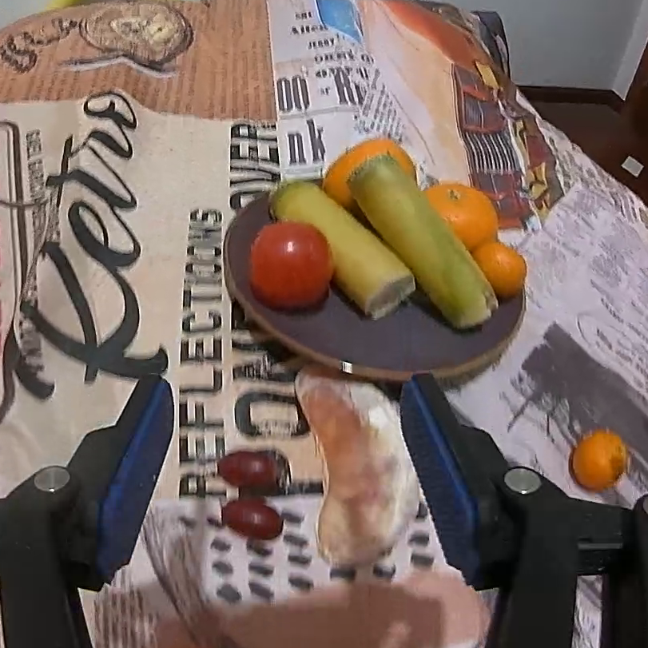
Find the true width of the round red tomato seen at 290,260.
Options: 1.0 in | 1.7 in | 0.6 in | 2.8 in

1.7 in

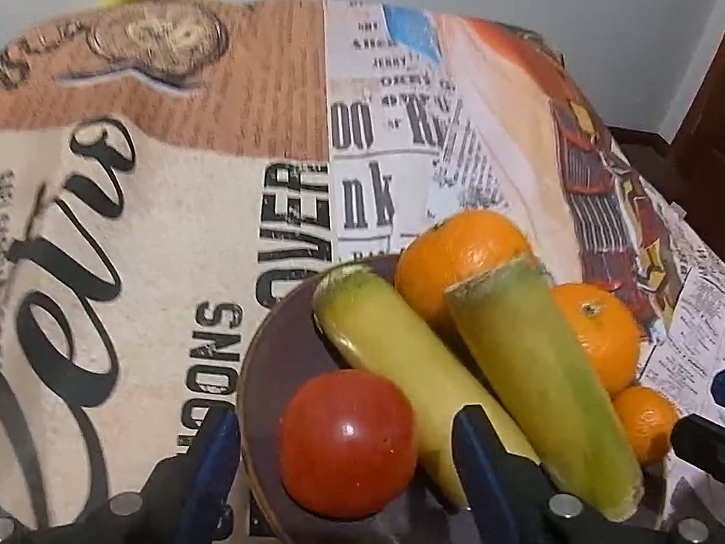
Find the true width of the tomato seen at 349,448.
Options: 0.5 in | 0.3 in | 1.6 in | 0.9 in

1.6 in

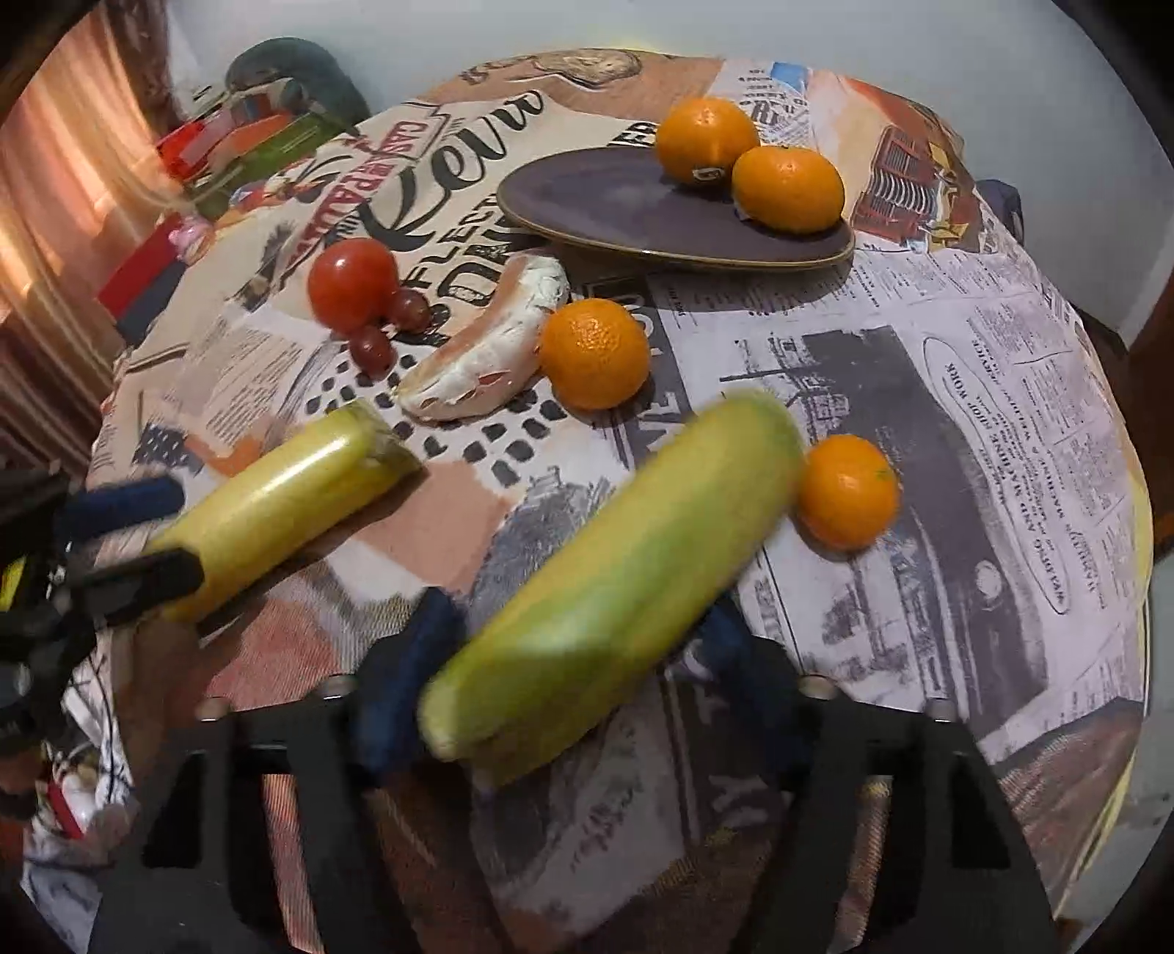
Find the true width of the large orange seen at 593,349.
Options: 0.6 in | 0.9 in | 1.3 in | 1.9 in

1.3 in

